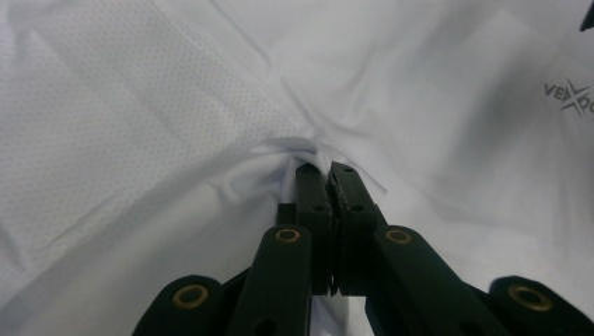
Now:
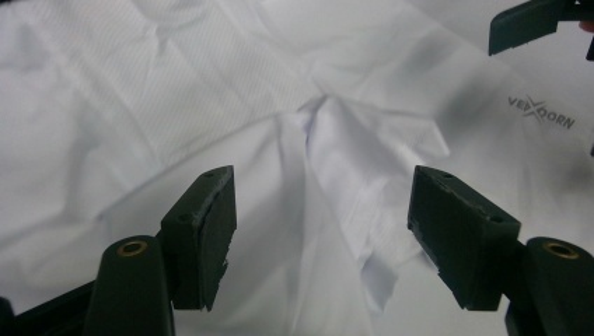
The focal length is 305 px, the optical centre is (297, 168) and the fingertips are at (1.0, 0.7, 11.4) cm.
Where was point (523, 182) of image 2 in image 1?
[559, 205]
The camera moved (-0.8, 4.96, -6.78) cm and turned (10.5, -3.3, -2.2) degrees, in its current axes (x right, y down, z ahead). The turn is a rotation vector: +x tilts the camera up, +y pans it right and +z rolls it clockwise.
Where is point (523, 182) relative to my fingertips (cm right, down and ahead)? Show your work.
Same point in image 1: (559, 205)
Lens distortion: small
Corrected for the turn = (559, 205) rotated by (-10.5, 3.3, 2.2) degrees = (601, 279)
Parallax in y = 279 - 182 = 97 px
Pixels from centre = 279 - 168 = 111 px
Depth = (focal length * move down - pixels from centre * move ahead) / parallax = (305 * 4.96 - 111 * (-6.78)) / 97 = (1512.8 - (-752.58)) / 97 = 2265.38 / 97 = 23.4 cm
Right of the camera ~ 17.6 cm
Down from the camera ~ 1.1 cm
From the fingertips = (right, down, depth) - fingertips = (17.6, 1.1, 23.4) - (1.0, 0.7, 11.4) = (16.6, 0.4, 12.0) cm
Between the fingers? no
